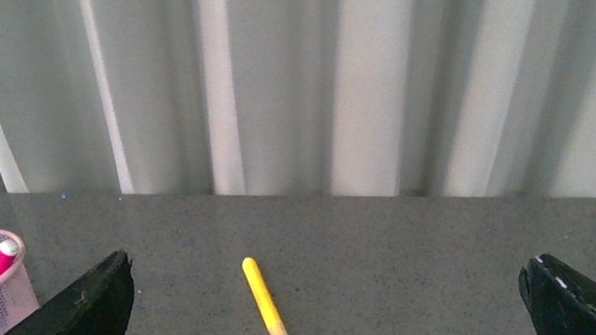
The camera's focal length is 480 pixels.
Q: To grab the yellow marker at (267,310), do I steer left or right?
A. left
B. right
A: A.
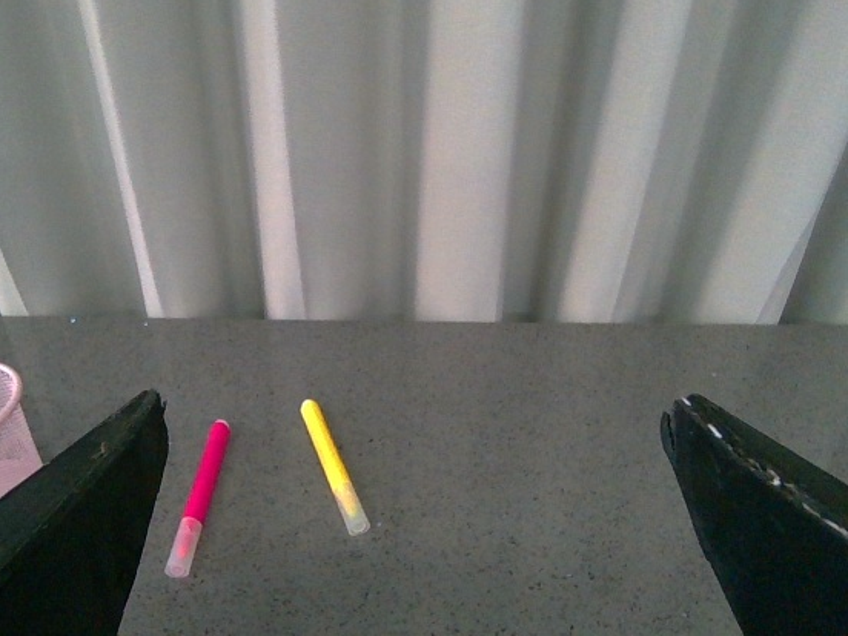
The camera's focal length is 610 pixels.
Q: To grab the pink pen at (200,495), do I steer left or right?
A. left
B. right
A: A.
